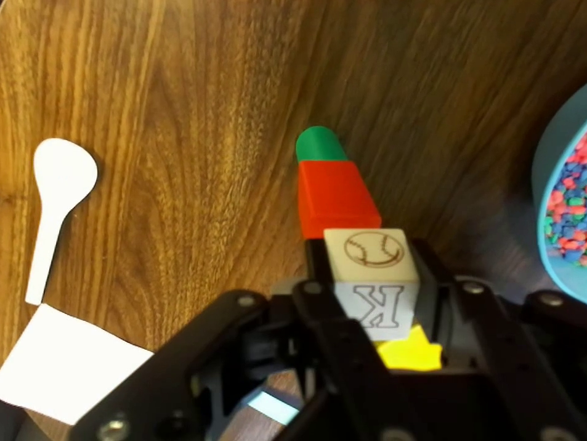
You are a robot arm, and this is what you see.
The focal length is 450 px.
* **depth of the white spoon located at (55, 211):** 0.297 meters.
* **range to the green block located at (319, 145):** 0.264 meters.
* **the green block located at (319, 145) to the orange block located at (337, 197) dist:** 0.073 meters.
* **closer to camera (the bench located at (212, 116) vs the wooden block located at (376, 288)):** The wooden block.
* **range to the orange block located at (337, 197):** 0.199 meters.
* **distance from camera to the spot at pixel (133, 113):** 0.277 meters.
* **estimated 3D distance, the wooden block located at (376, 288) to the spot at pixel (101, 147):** 0.215 meters.
